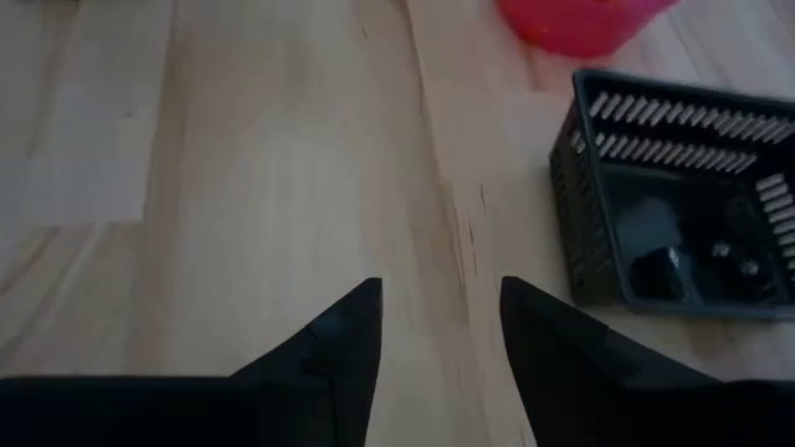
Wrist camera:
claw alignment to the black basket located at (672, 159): right by 142mm, up by 10mm
